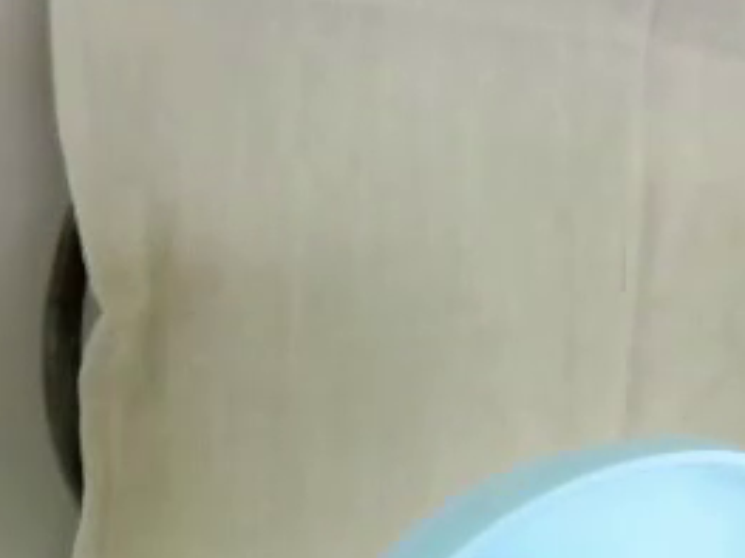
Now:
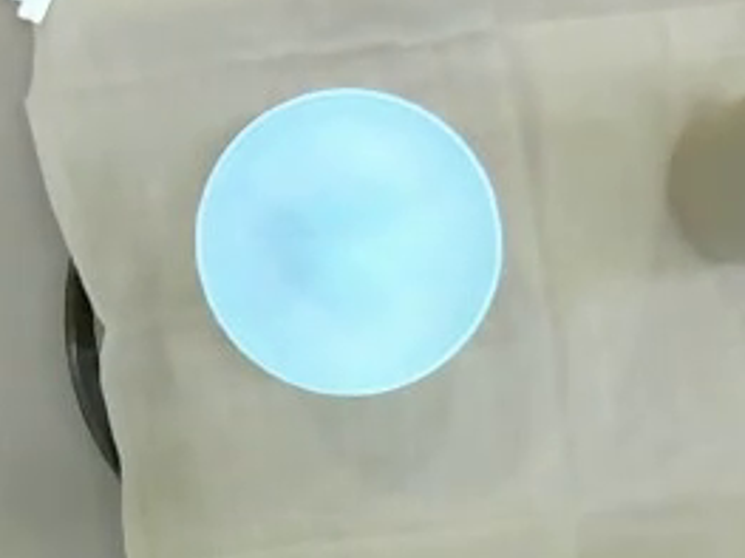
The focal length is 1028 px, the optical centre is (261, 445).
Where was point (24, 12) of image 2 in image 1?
out of view
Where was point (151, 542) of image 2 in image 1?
out of view
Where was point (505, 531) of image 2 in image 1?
out of view
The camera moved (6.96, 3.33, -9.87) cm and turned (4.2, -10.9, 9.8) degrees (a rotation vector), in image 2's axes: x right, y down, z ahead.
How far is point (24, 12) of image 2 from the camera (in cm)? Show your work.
In image 1: out of view, so can't triangulate
Depth ≈ 40.4 cm
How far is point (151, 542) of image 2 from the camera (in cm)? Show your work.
In image 1: out of view, so can't triangulate
Depth ≈ 44.0 cm
